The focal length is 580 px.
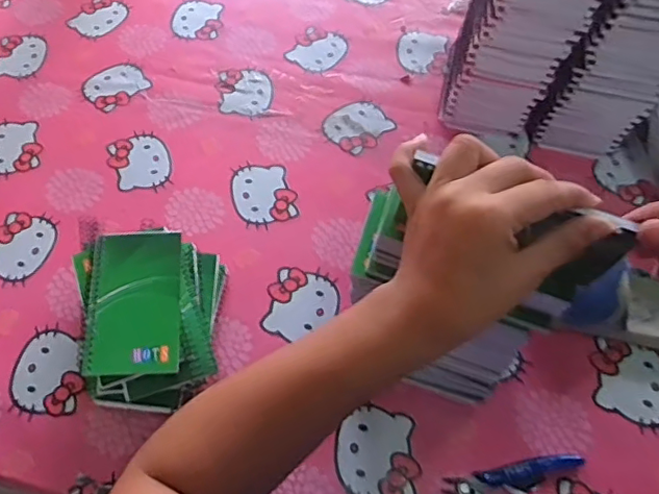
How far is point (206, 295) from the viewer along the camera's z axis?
565mm

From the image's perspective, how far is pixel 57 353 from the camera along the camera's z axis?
56.4 centimetres

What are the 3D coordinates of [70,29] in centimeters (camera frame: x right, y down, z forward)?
(-37.1, -31.0, 76.1)

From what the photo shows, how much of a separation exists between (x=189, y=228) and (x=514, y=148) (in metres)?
0.404

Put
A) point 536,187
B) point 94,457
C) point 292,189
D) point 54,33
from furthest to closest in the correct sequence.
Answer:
point 54,33
point 292,189
point 94,457
point 536,187

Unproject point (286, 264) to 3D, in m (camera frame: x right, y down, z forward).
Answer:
(-0.049, 0.017, 0.634)

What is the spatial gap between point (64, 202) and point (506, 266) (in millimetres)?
518

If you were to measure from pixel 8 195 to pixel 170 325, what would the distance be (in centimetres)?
30.0

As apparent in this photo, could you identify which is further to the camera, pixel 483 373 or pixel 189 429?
pixel 483 373

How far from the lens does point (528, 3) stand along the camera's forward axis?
559 mm

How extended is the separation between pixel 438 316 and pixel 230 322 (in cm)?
31.4

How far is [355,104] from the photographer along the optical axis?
2.428 ft

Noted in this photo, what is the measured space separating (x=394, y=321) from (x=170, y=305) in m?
0.250

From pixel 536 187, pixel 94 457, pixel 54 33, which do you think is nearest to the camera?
pixel 536 187

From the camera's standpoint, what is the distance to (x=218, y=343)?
585 mm

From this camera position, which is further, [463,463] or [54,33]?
[54,33]

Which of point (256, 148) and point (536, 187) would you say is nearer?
point (536, 187)

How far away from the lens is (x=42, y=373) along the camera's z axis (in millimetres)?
553

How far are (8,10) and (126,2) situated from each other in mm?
176

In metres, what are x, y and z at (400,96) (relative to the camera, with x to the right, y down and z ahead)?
(0.089, -0.197, 0.757)

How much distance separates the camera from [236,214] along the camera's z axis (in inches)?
25.77

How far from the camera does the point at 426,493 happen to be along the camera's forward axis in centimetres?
54.7

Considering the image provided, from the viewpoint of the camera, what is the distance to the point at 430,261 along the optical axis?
13.02 inches
